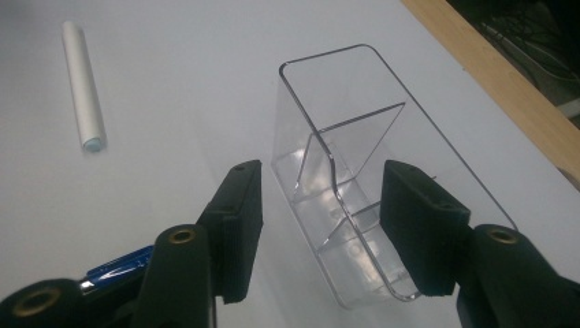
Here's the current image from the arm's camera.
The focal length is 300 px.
Question: From the camera, how far is point (x=52, y=133)? Tell me briefly.
Answer: Roughly 0.232 m from the viewpoint.

Question: Which one is less deep in the scene, point (x=579, y=175) or point (x=322, y=178)? Tell me briefly.
Answer: Point (x=322, y=178), it seems.

Question: Based on this photo, what's the distance between point (x=443, y=248) and point (x=52, y=133)? Answer in a sentence.
Answer: I get 0.279 m.

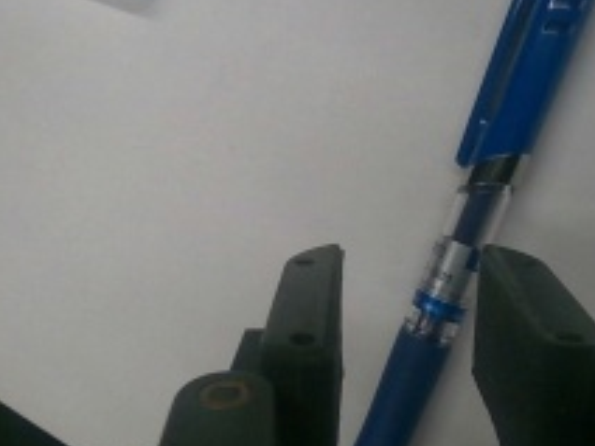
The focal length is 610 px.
Question: From the camera, how far is the pen located at (x=495, y=133)? Tell me briefly.
Answer: Roughly 0.124 m from the viewpoint.

Question: Which one is less deep in the scene, point (x=534, y=309) or point (x=506, y=21)? Tell me briefly.
Answer: Point (x=534, y=309), it seems.

Question: Based on this photo, what's the distance between the pen located at (x=495, y=133) and point (x=492, y=279)? Answer in a sentence.
Answer: I get 0.052 m.

